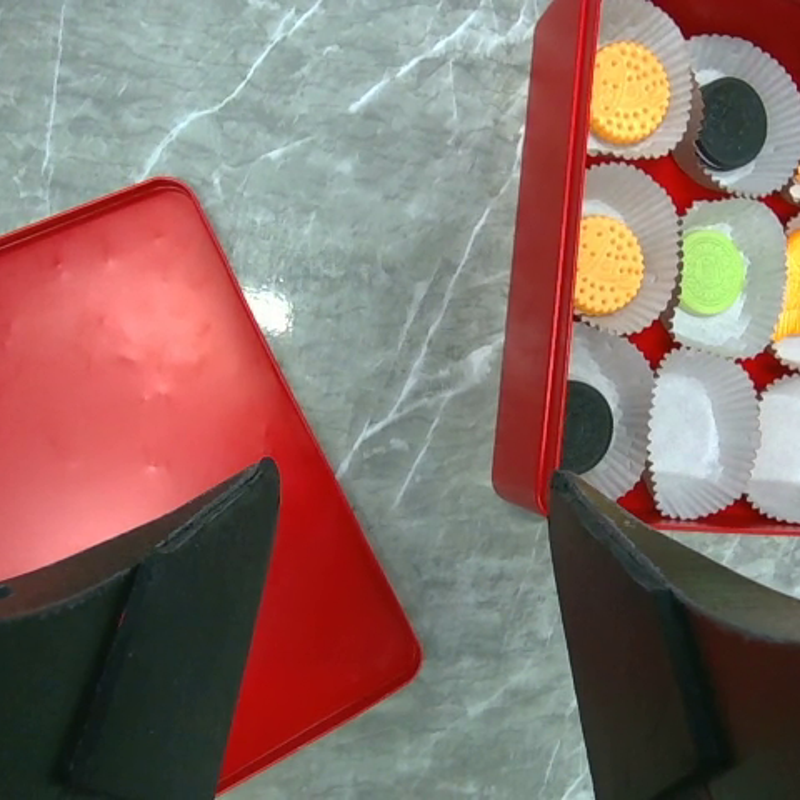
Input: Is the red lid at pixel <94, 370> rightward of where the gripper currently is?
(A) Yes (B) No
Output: B
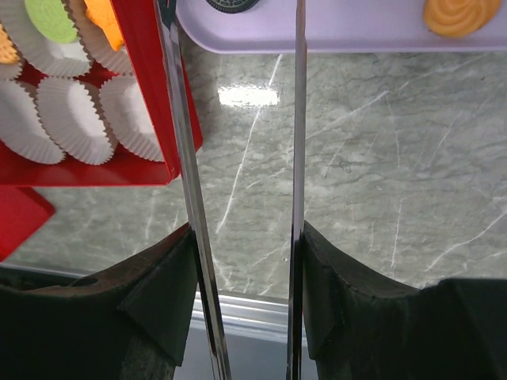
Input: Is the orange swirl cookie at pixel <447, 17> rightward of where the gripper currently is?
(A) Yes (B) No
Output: A
